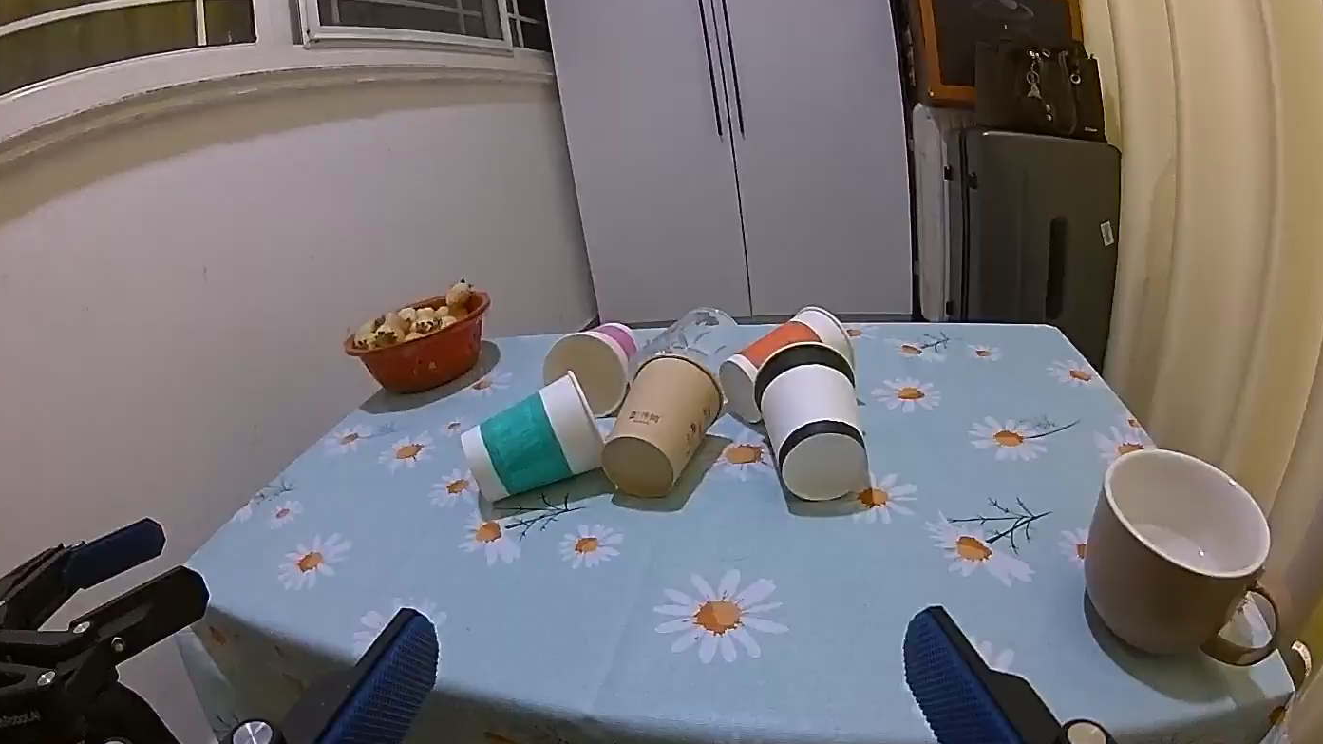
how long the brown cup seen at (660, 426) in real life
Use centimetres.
I make the brown cup seen at (660, 426) about 10.8 cm.
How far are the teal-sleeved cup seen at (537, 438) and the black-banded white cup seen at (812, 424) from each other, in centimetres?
Close to 17.7 cm.
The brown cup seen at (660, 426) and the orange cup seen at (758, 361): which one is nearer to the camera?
It's the brown cup.
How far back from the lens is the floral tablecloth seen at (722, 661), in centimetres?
Looks like 26.2 cm.
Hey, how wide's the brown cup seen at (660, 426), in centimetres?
About 5.6 cm, judging by the image.
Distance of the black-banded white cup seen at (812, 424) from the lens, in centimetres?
Looks like 33.3 cm.
